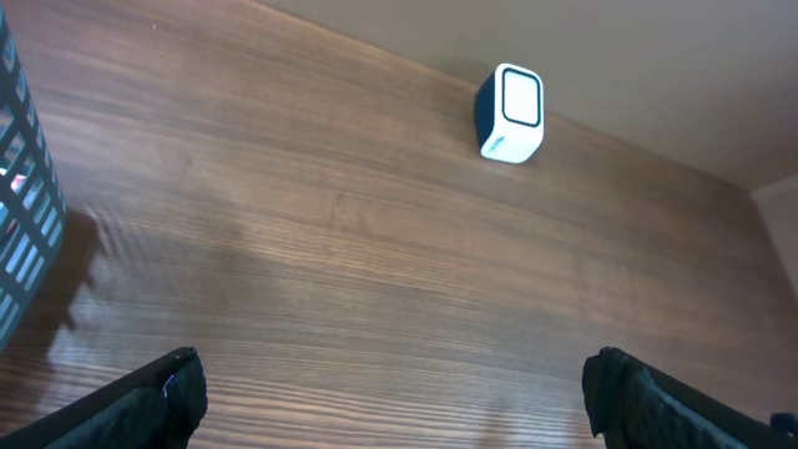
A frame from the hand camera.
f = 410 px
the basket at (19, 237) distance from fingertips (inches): 11.7
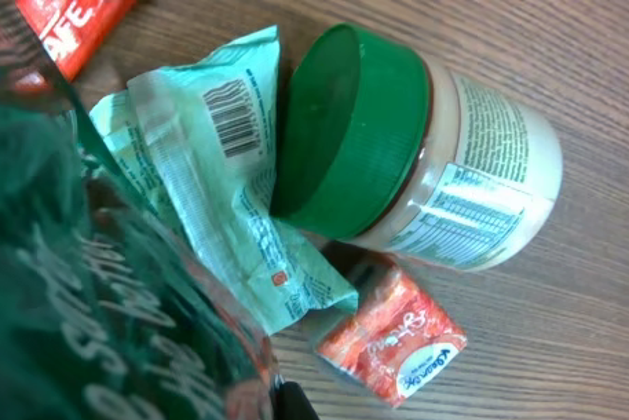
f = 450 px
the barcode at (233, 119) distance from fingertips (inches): 3.4
